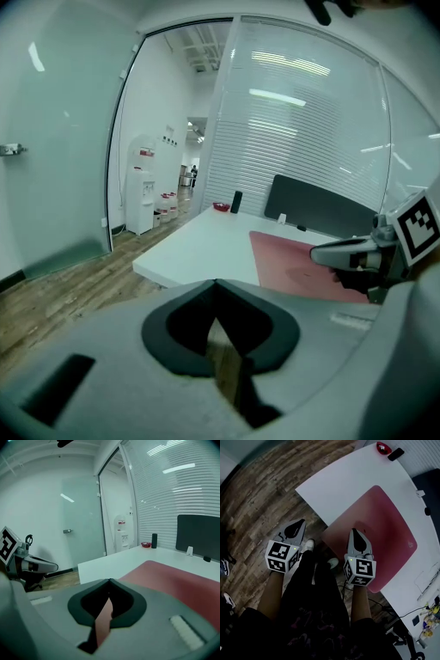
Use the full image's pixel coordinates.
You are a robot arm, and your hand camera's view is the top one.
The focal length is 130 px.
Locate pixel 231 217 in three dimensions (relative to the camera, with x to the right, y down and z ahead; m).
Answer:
(0.055, -0.014, 0.611)

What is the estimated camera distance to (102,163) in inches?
31.67

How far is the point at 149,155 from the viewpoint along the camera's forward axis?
4.583ft

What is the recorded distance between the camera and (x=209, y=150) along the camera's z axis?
66.8 cm

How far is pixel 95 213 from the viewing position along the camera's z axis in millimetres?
873

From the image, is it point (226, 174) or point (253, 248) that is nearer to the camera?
point (253, 248)

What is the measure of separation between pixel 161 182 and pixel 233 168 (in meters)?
1.861

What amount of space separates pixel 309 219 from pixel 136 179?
1.756m

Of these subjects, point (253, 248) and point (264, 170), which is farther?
point (264, 170)

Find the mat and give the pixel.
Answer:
(284, 258)

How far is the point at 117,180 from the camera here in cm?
124.3

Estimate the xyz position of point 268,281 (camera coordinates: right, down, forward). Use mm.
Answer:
(93, 117, 228)

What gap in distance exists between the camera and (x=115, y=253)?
1106 millimetres

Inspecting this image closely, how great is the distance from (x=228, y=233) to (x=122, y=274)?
108.8 centimetres

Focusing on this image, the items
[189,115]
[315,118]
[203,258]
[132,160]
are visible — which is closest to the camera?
[203,258]

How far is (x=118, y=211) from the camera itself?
1386 mm

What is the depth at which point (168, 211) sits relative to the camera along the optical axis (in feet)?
7.199

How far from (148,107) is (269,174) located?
6.066ft
